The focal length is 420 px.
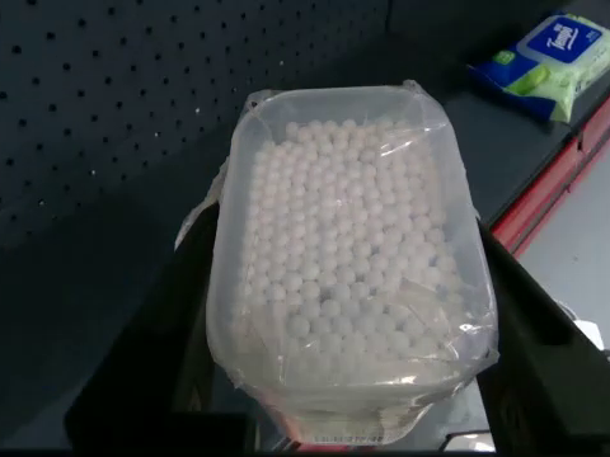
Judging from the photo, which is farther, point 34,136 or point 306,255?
point 34,136

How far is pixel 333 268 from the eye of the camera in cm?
10.1

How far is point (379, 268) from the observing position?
0.100 m

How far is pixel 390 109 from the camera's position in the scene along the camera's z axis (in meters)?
0.130

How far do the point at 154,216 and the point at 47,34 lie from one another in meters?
0.176

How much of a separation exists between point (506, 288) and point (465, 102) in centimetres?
48.2

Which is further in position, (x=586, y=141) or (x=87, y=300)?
(x=586, y=141)

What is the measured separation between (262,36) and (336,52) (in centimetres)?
13.4

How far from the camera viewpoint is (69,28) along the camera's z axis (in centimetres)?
32.9

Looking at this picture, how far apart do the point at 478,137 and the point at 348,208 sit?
1.405 feet

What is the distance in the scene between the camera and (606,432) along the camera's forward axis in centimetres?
6.9

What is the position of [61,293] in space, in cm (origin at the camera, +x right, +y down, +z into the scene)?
(-21.7, 5.8, 36.3)

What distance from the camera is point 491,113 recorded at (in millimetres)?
510

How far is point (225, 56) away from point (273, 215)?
386 millimetres

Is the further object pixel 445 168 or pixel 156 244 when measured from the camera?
pixel 156 244

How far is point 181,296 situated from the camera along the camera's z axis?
0.097 m

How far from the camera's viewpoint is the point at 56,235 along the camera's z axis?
0.397 metres

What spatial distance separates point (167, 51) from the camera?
1.303 feet

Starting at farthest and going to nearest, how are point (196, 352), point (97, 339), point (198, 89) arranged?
point (198, 89), point (97, 339), point (196, 352)

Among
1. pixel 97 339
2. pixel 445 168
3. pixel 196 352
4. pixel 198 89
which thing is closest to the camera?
pixel 196 352

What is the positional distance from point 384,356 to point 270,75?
0.471 meters

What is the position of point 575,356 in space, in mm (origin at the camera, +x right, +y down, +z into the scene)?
(55, 26, 83)

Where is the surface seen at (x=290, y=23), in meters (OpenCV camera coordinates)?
(-0.018, -0.236, 0.477)
